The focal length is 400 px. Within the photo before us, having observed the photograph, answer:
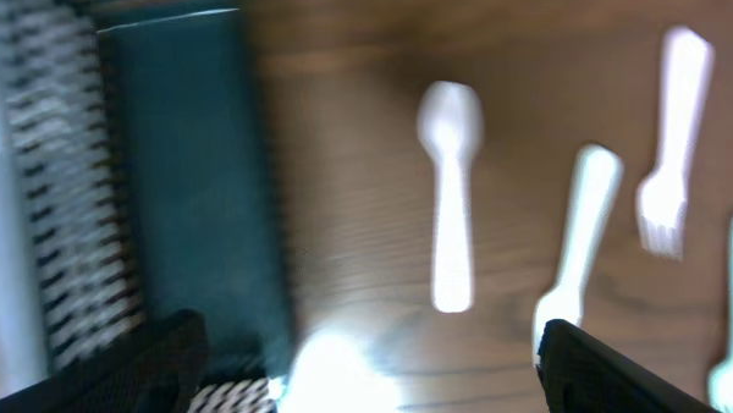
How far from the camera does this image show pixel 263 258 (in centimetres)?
28.8

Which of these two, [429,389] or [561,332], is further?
[429,389]

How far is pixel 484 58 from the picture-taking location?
0.29 metres

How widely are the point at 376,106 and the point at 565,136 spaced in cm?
13.8

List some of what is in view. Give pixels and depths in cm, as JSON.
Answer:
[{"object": "white spoon", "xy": [450, 191], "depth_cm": 28.7}]

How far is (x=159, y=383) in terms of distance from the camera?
7.8 cm

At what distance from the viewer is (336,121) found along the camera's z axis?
289mm

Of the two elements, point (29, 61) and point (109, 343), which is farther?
point (109, 343)

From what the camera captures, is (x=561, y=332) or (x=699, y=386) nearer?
(x=561, y=332)

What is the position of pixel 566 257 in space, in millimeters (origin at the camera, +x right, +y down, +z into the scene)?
(145, 37, 285)

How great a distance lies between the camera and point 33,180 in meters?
0.21

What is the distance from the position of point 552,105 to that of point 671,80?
8.9cm

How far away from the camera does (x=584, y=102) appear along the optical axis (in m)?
0.28

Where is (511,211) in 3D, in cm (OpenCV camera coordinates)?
(10.5, 0.4, 28.6)

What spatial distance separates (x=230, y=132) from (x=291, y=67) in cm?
6.5

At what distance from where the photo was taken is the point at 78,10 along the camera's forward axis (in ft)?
0.85

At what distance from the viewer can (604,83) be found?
0.931 ft

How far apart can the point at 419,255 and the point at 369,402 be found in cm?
11.3
